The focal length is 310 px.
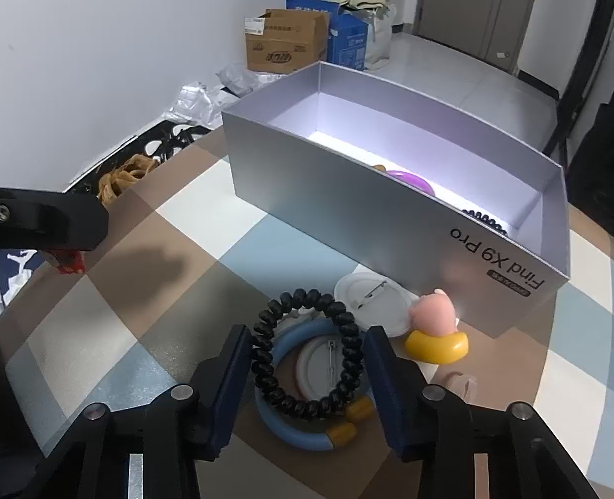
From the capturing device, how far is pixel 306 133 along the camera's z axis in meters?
0.229

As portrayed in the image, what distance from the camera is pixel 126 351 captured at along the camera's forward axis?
0.131 metres

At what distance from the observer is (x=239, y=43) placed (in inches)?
37.11

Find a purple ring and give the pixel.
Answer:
[406, 180]

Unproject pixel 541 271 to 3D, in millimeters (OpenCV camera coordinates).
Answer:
(94, 9, 96)

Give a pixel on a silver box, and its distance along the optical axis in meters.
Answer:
(351,212), 0.143 meters

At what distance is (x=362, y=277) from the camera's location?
0.158 meters

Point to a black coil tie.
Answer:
[486,221]

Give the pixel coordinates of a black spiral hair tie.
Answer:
(306, 351)

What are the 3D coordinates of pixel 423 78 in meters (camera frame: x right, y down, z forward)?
(0.593, -0.880, 1.318)

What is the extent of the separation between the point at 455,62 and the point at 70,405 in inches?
87.46

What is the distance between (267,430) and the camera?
11.5cm

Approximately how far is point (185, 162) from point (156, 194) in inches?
1.42

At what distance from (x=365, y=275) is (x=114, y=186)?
77.1 centimetres

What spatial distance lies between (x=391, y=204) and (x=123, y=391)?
0.501 feet

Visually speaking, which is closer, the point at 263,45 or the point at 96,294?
the point at 96,294

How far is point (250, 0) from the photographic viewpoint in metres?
0.841

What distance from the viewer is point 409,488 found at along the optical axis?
0.097 meters

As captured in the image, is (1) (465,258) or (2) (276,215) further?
(2) (276,215)

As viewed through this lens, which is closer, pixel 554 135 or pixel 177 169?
pixel 177 169

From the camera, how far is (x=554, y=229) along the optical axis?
0.392 ft
